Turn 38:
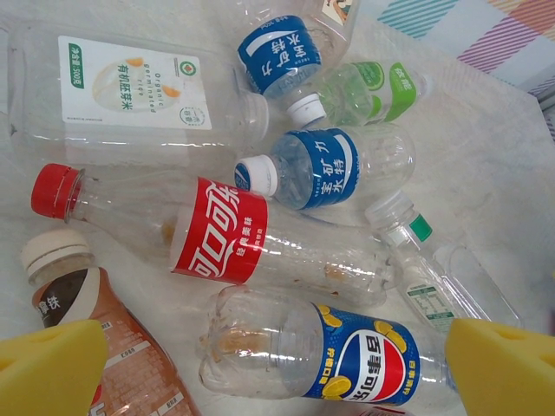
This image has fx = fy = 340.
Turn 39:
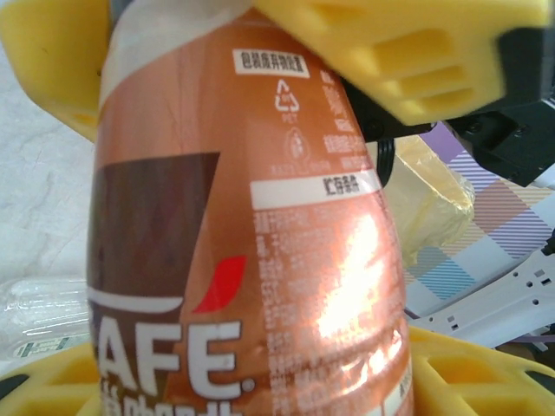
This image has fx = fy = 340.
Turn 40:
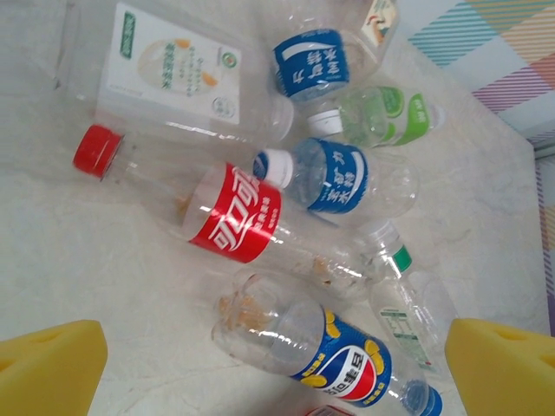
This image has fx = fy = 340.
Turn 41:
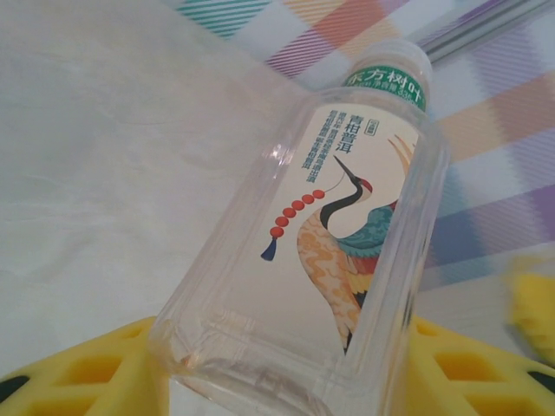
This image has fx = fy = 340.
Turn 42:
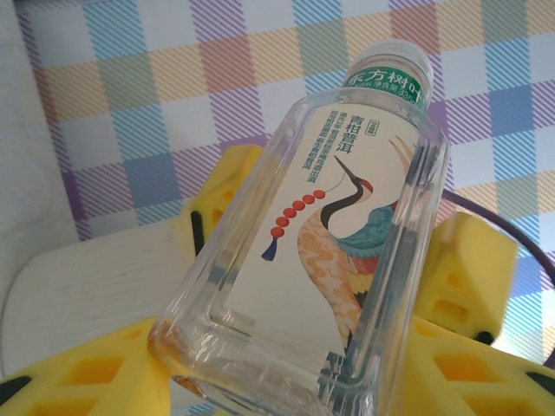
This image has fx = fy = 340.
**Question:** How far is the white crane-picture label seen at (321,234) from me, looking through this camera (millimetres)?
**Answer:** 79

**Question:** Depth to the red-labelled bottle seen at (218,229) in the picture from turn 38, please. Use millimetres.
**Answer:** 194

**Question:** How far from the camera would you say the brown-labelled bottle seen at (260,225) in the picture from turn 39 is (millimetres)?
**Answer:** 42

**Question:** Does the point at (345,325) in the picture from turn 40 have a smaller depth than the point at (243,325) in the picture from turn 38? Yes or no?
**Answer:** No.

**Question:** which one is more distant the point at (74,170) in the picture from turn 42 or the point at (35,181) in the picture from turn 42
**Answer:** point at (74,170) in the picture from turn 42

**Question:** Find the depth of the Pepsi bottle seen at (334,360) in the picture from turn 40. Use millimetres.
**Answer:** 236

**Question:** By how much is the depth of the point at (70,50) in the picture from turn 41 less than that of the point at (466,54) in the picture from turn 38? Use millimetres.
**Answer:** 305

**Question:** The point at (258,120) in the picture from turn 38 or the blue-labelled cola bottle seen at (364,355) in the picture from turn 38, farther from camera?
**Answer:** point at (258,120) in the picture from turn 38

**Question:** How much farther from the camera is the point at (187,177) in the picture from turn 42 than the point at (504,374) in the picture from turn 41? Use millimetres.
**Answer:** 562

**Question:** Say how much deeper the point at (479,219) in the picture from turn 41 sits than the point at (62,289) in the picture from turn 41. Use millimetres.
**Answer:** 407

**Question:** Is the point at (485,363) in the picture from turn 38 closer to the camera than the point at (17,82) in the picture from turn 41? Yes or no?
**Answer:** Yes.

